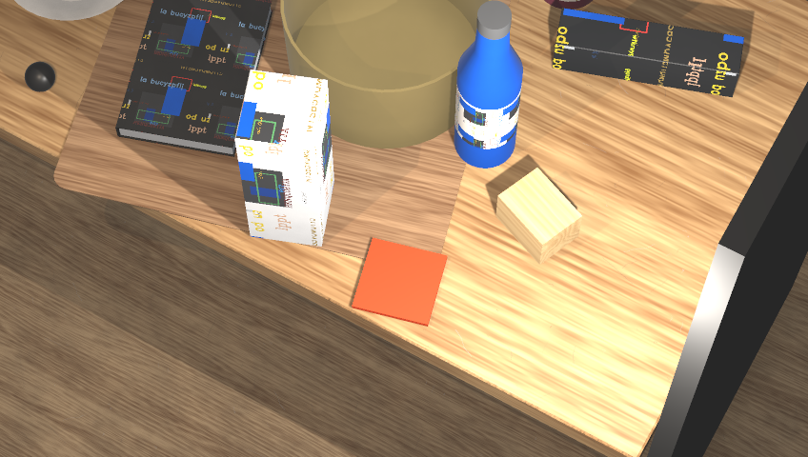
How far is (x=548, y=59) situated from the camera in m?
1.97

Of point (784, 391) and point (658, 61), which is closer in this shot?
point (658, 61)

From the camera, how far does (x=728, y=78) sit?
192.0 centimetres

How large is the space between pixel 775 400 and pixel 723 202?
64.1cm

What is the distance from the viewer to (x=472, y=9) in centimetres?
195.7

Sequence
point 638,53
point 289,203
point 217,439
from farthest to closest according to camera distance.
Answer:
point 217,439, point 638,53, point 289,203

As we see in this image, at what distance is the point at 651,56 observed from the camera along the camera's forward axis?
75.48 inches

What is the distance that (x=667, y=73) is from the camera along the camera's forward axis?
6.342ft

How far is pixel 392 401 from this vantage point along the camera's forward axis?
8.111 feet

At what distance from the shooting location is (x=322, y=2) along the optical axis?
1990mm

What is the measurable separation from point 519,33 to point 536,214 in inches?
9.03

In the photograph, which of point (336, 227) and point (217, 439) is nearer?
point (336, 227)

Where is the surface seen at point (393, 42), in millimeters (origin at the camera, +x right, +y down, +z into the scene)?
(-10, -186, 1972)

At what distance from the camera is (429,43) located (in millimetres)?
1971

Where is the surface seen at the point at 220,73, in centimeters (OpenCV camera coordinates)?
(-18.0, -15.2, 193.8)

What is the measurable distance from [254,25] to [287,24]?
72 millimetres

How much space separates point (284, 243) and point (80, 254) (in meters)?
0.75
